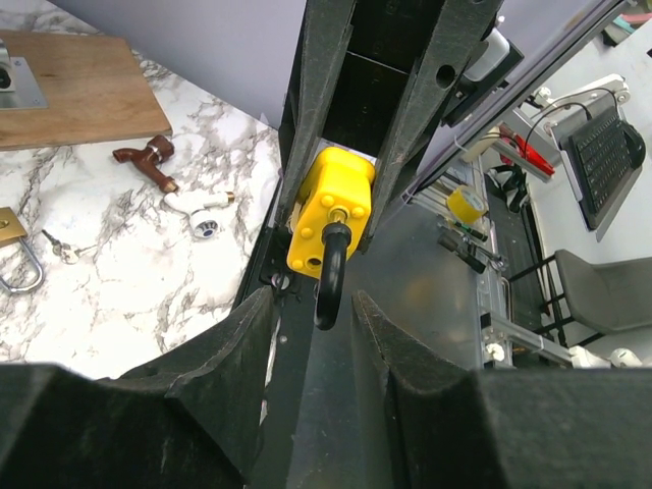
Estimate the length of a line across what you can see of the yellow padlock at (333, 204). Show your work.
True size: about 5.5 cm
Edges: (315, 278), (347, 151)
Size in pixels = sqrt((347 - 315)^2 + (278 - 151)^2) = 131 px
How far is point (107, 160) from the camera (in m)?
0.615
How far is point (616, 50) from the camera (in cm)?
286.7
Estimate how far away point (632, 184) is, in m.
0.790
